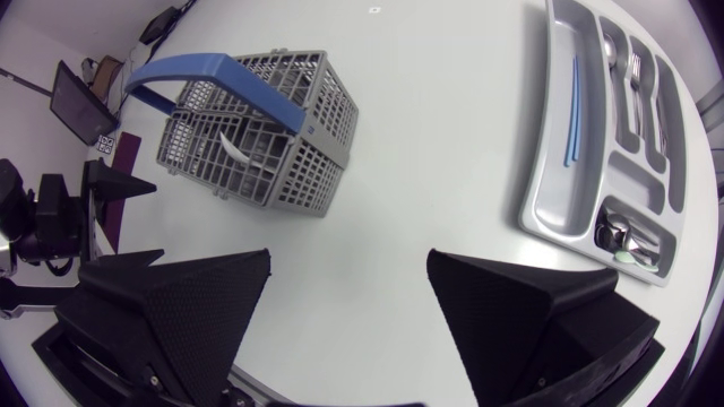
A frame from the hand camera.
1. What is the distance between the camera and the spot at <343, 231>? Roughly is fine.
about 12 inches
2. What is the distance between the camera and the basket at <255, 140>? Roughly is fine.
about 8 inches
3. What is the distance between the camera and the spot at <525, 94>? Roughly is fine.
about 10 inches
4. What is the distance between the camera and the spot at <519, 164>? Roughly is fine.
about 10 inches
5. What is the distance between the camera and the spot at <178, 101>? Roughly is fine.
about 11 inches
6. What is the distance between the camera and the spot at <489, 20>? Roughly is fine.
about 11 inches
